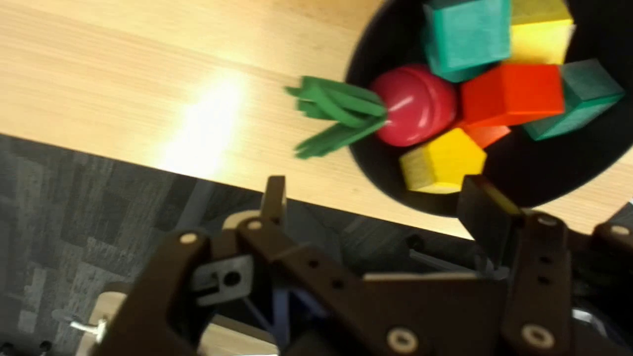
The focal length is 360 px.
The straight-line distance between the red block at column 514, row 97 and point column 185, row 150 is 25.6 cm.
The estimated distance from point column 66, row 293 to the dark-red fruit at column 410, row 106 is 263.2 cm.
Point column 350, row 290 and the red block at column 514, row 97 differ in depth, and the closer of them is point column 350, row 290.
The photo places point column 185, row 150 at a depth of 32.1 cm.
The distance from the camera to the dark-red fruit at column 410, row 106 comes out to 22.0 cm.
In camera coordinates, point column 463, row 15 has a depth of 17.6 cm.
